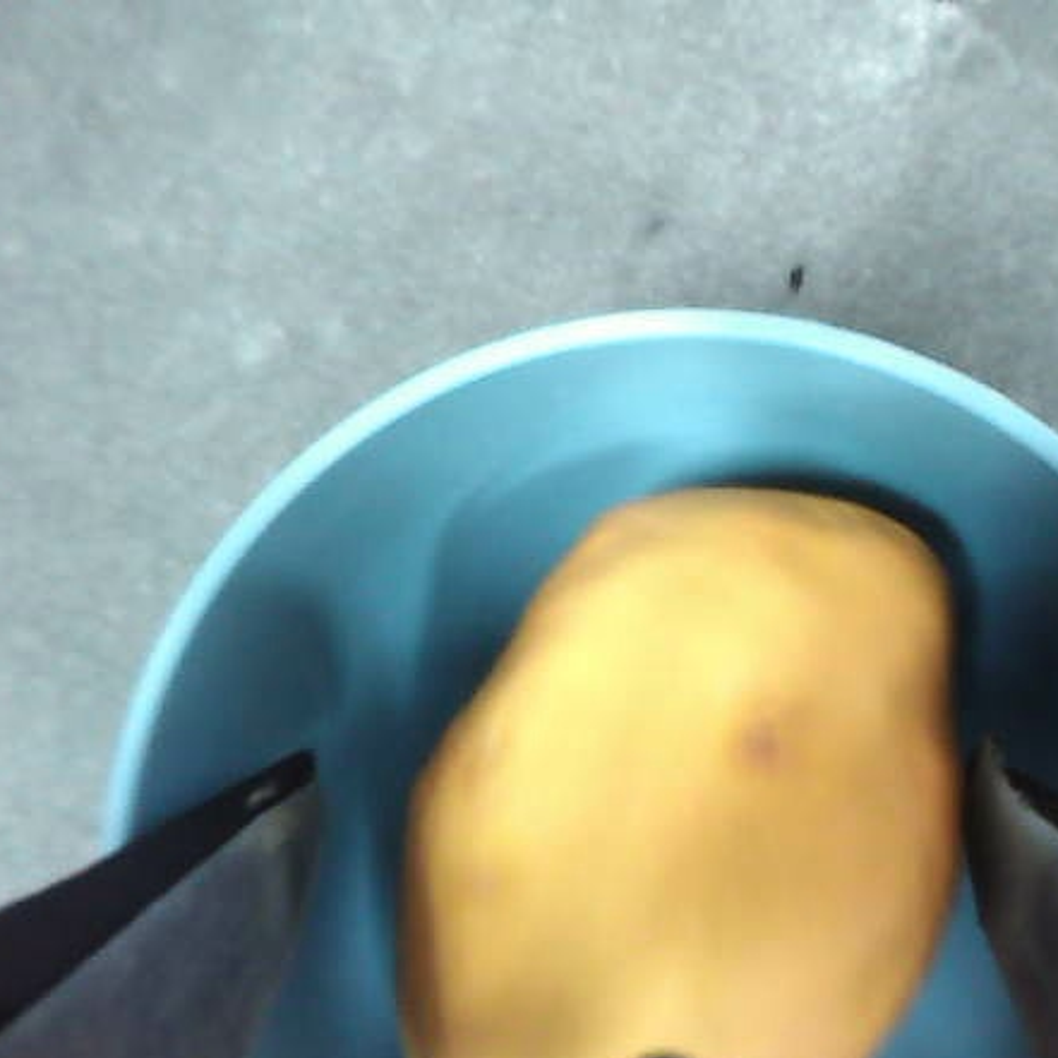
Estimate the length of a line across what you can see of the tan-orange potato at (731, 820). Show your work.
Physical size ≈ 6.1 cm
Edges: (409, 820), (958, 820)
Apparent size = 958 - 409 = 549 px
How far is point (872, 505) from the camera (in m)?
0.14
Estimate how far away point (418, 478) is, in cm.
12.8
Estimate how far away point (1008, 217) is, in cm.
17.4
